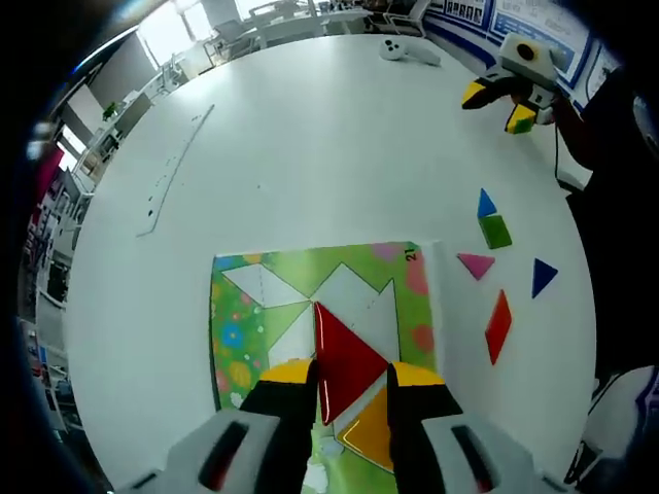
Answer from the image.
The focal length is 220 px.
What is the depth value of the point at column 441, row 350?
148 mm

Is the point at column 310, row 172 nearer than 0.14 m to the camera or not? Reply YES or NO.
NO

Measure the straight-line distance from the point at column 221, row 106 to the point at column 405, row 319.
467 mm

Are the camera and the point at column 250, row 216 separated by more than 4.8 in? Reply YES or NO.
YES

